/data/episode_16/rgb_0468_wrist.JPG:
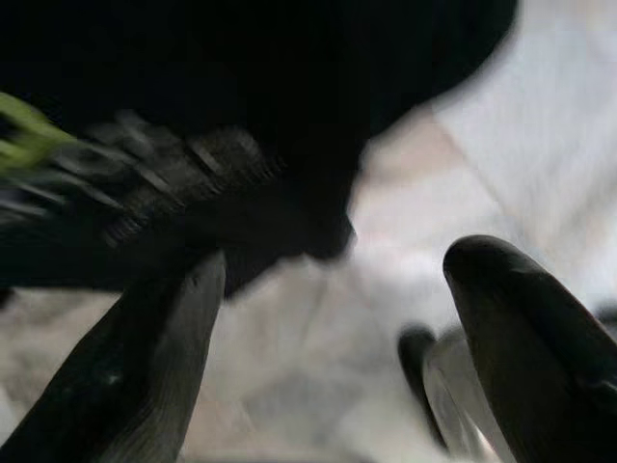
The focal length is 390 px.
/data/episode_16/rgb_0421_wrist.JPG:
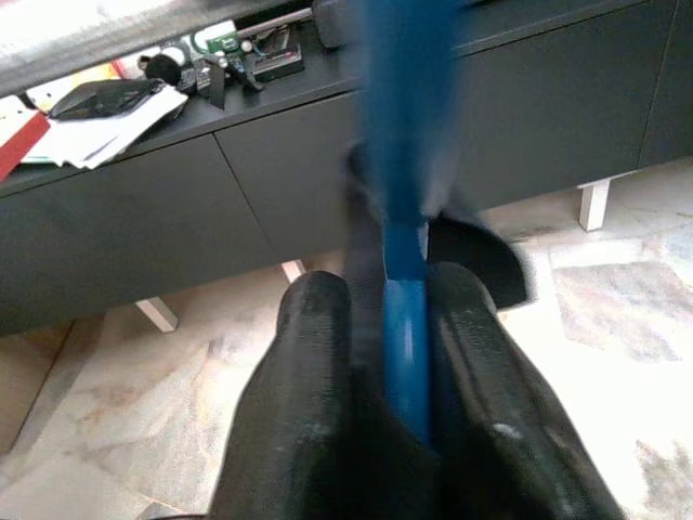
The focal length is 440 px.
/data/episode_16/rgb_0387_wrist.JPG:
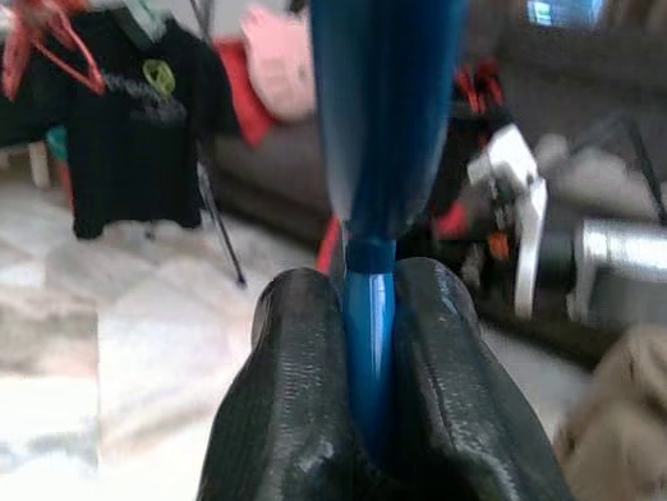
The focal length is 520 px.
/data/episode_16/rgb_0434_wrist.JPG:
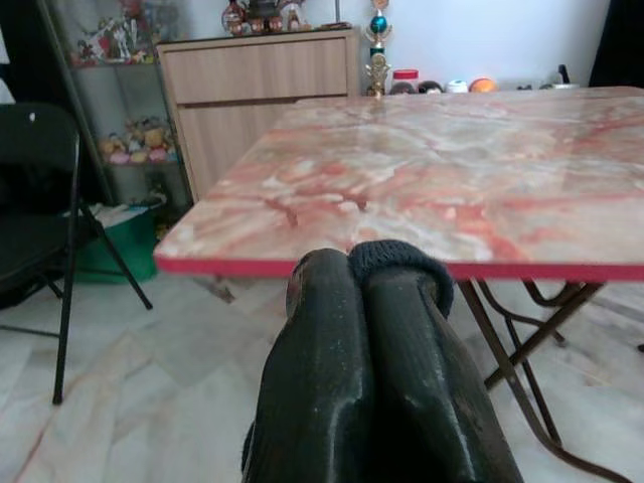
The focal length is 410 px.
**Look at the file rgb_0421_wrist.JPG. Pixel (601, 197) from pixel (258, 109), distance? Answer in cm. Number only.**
77.5

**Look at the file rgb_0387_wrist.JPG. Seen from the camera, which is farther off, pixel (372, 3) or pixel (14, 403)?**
pixel (14, 403)

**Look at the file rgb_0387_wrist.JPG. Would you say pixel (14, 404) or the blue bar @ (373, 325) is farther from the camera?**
pixel (14, 404)

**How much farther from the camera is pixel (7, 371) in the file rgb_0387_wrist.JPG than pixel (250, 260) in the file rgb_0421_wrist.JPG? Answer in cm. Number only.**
21.1

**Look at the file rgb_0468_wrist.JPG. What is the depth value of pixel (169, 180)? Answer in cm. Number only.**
21.1

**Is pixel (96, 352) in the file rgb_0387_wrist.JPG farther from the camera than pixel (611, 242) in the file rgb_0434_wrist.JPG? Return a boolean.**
true

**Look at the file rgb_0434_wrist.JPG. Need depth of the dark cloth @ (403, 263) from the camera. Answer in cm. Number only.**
8.8

